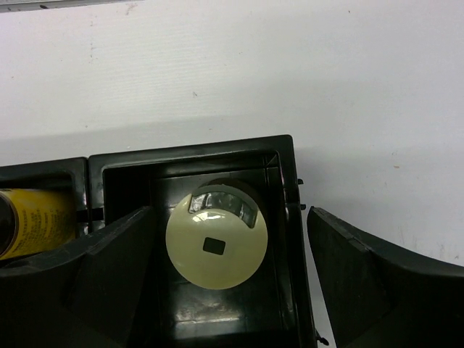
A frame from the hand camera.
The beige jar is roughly 46 mm across.
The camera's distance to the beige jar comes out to 128 mm.
